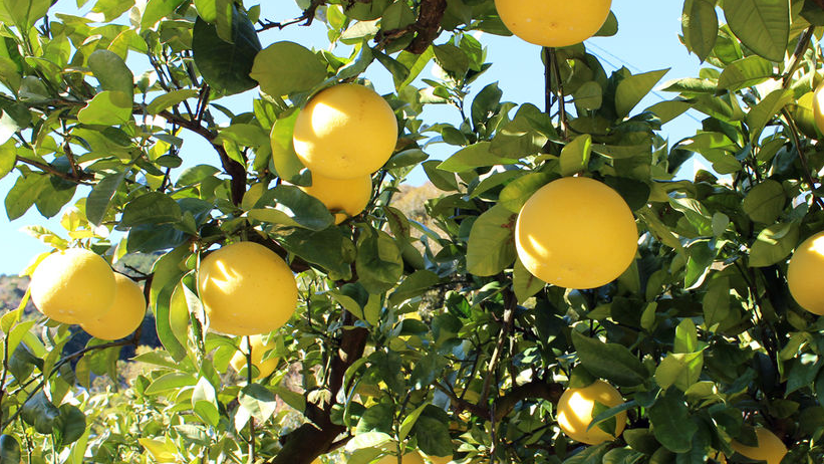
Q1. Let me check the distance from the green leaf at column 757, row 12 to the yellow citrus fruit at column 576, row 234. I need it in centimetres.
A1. roughly 41.9 cm

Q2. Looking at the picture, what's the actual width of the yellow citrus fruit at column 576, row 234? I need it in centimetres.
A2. About 12.5 cm across.

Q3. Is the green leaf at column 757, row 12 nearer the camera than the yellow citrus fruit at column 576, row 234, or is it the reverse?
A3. The yellow citrus fruit is closer.

